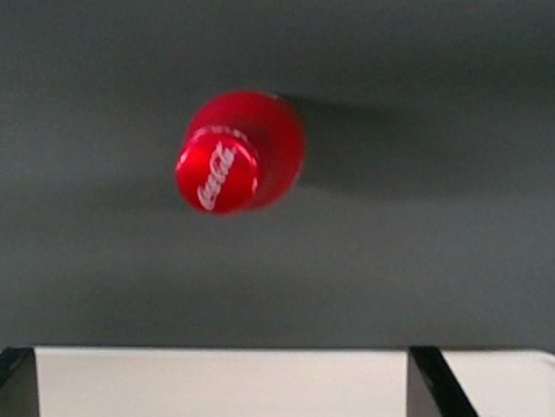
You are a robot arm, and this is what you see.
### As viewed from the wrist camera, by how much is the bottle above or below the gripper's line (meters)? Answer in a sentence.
Aligning the fingers with the bottle, as seen in the wrist camera, takes a vertical move of 0.042 m up.

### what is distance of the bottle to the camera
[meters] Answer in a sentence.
The bottle has a depth from the camera of 0.203 m.

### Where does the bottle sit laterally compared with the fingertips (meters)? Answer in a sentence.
Compared with the fingertips, the bottle sits off to the side by 0.005 m right.

